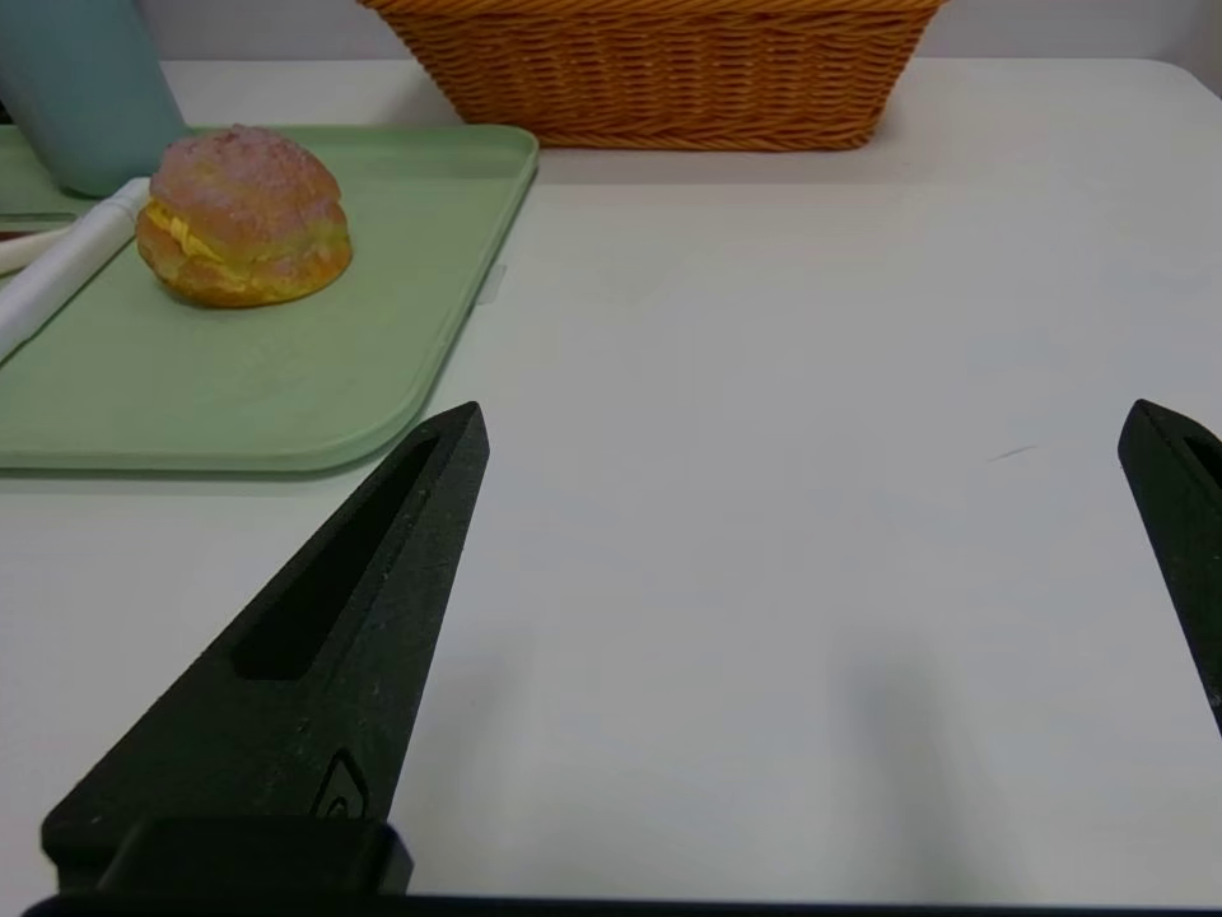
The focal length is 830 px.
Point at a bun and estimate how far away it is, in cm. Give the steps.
Pixel: (245, 217)
Edge pixels: (228, 127), (252, 307)
Size in pixels = sqrt((252 - 228)**2 + (307 - 127)**2) = 182 px
Actual size ~ 6.7 cm
Depth = focal length * actual size / size in pixels = 830 * 6.7 / 182 = 30.6 cm
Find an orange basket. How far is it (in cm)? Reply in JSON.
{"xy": [660, 78], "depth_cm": 41.5}
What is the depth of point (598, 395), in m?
0.291
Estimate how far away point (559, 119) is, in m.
0.439
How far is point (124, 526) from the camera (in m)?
0.246
